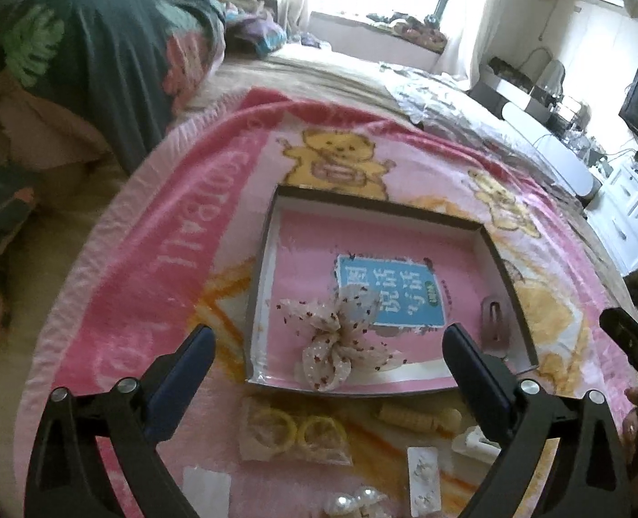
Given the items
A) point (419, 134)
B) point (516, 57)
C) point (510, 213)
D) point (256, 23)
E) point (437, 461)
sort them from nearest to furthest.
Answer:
point (437, 461)
point (510, 213)
point (419, 134)
point (256, 23)
point (516, 57)

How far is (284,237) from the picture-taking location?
1.025 ft

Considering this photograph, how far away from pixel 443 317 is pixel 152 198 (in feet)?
1.241

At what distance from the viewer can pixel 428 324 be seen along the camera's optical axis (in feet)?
0.901

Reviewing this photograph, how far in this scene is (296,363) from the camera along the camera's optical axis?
0.225 m

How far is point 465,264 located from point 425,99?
2.795ft

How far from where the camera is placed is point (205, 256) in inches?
10.89

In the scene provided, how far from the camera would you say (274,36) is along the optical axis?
0.935 meters

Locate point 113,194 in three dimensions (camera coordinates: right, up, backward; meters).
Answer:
(-0.299, 0.090, -0.317)

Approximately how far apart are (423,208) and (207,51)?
0.423 metres

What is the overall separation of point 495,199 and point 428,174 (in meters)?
0.175

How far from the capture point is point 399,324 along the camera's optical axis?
0.268 meters

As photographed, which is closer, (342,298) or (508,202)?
(342,298)

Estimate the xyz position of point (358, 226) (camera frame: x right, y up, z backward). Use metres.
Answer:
(0.049, 0.041, -0.345)

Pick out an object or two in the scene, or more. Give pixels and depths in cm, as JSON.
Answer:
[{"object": "dotted fabric bow", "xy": [335, 339], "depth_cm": 22.2}, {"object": "pink blanket", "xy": [145, 244], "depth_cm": 26.6}, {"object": "hair clip", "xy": [496, 325], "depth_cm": 26.3}, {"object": "shallow box", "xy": [268, 253], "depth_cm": 28.4}]

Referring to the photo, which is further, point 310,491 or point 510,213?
point 510,213

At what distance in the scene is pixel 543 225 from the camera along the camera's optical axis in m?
0.500

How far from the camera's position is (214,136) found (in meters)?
0.399
